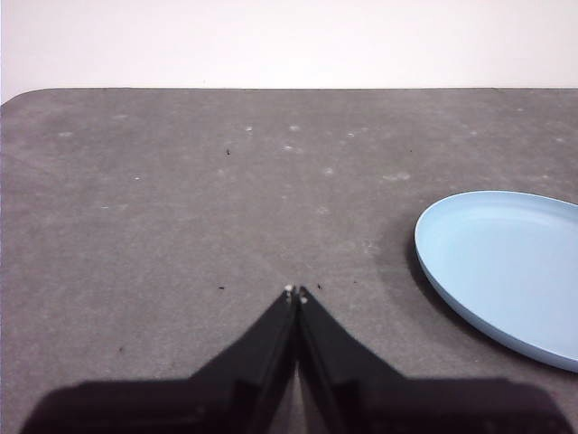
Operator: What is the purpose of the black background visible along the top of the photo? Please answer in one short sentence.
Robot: The background along the top is not black but white, and its purpose is not apparent.
Operator: Range to the plate near 506,266?
Robot: ~335 millimetres
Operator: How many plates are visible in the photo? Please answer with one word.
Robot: One
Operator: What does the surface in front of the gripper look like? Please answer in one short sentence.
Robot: It is a flat, grey surface with a few small dark specks and pale marks.
